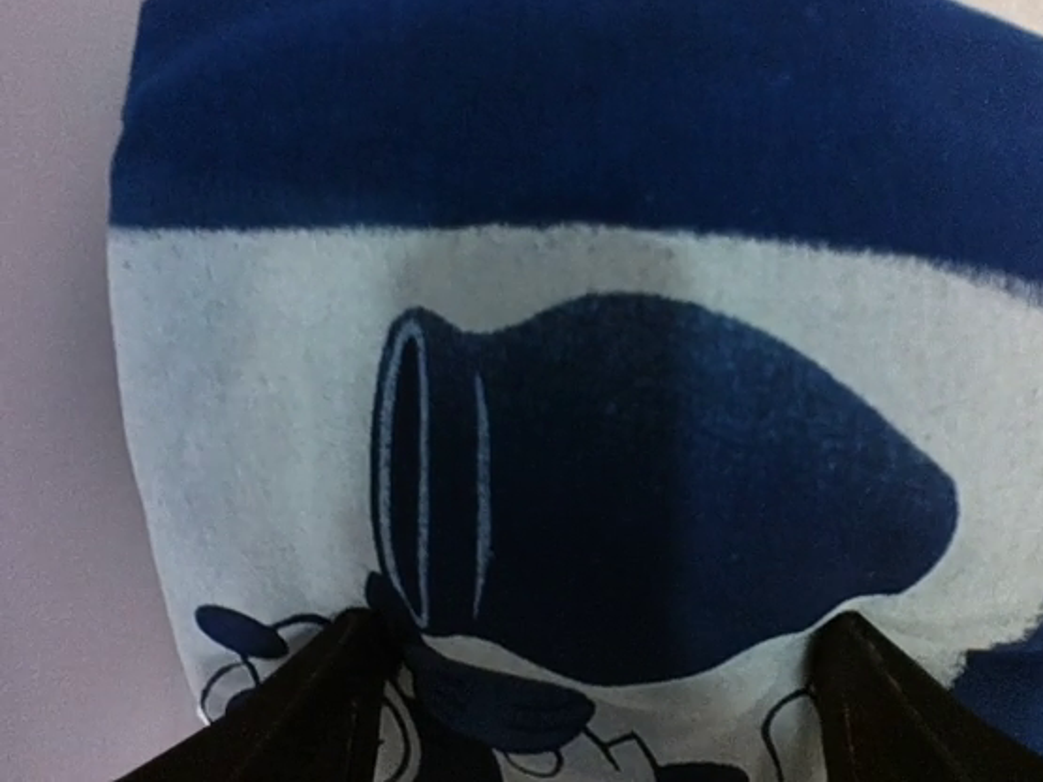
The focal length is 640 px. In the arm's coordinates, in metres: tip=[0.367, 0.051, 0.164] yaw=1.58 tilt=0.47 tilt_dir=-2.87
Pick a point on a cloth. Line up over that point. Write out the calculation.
Cloth: pixel (615, 307)
Going straight down, the gripper lands at: (598, 652)
Offset right in the image ≈ 0.002 m
Offset up in the image ≈ 0.054 m
Image right, in the arm's axes = (cos(yaw), sin(yaw)) = (cos(1.58), sin(1.58)) = (-0.009, 1.000)
Image up, in the arm's axes = (-sin(yaw), cos(yaw)) = (-1.000, -0.009)
Move = offset right × image right + offset up × image up = 0.002 × (-0.009, 1.000) + 0.054 × (-1.000, -0.009) = (-0.054, 0.002) m
Target = tip + move = (0.367, 0.051) + (-0.054, 0.002) = (0.313, 0.053) m
Length of the move = √((-0.054)² + 0.002²) = 0.054 m
Already lined up (within 0.02 m)? 0.054 ≥ 0.02, so no
